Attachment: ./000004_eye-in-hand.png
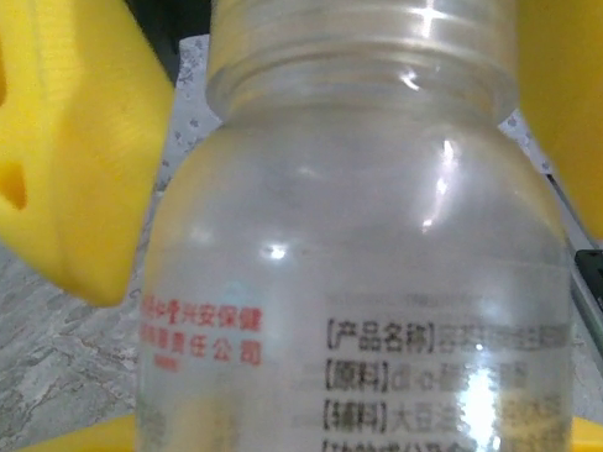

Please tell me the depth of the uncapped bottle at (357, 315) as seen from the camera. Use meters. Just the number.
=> 0.039
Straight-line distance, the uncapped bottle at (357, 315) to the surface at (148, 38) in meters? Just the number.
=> 0.087
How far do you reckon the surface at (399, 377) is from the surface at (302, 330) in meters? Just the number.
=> 0.009
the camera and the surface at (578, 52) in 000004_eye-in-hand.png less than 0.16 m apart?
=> yes
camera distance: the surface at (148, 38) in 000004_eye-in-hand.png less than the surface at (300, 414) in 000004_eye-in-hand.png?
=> no
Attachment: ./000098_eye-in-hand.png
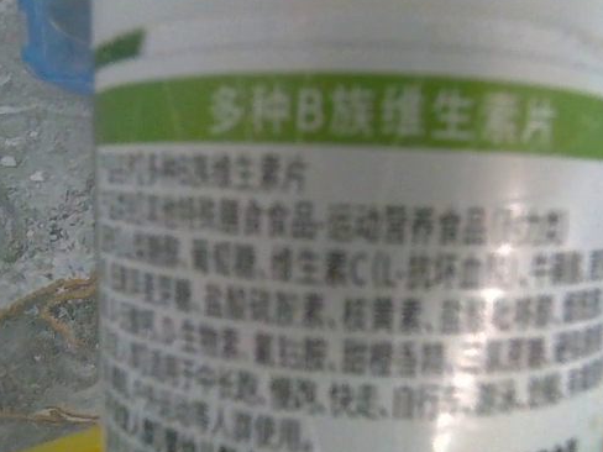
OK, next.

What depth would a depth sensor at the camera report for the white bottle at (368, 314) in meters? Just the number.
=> 0.043
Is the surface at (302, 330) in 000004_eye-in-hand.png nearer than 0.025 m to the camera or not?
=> no
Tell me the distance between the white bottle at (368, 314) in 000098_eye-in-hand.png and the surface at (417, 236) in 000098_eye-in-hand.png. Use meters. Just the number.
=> 0.008
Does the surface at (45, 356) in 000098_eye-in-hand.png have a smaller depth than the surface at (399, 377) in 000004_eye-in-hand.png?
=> no
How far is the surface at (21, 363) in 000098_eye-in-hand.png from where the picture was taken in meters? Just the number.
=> 0.116
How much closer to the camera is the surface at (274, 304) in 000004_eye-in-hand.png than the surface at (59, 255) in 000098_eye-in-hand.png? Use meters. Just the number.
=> 0.075
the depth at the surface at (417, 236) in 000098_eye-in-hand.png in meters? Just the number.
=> 0.043
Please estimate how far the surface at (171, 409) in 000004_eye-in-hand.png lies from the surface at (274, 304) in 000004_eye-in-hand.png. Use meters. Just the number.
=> 0.015
